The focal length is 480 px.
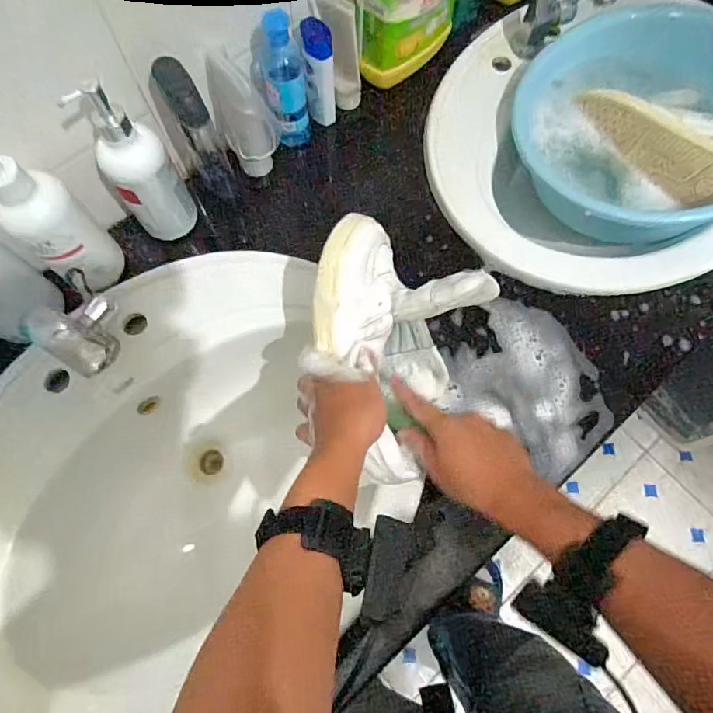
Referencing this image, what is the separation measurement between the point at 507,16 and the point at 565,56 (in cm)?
10.4

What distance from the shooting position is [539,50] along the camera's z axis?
2.190 ft

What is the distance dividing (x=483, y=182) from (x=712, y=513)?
3.757 feet

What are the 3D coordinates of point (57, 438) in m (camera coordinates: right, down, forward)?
(-0.330, 0.091, 0.534)

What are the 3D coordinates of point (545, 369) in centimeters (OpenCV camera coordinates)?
(22.2, 1.5, 56.3)

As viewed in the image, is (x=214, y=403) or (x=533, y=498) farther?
(x=214, y=403)

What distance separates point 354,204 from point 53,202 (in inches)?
13.59

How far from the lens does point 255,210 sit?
64.1cm

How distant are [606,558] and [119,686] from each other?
448 mm

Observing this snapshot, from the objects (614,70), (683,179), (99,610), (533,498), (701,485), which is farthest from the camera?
(701,485)

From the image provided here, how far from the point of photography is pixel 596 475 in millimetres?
1257

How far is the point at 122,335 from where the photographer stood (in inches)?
21.13

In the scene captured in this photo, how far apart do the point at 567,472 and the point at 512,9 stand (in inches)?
25.22

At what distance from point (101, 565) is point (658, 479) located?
4.223ft

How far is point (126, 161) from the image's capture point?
0.479m

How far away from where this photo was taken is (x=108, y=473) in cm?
57.3

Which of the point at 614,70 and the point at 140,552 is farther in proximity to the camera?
the point at 614,70

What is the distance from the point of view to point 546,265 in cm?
60.7

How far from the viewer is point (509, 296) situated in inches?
23.08

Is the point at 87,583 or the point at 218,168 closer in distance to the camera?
the point at 87,583

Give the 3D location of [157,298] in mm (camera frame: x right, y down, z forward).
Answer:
(-227, -66, 549)

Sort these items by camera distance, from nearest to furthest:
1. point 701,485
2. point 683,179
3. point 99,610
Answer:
point 99,610 → point 683,179 → point 701,485

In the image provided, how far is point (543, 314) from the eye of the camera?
0.581 metres
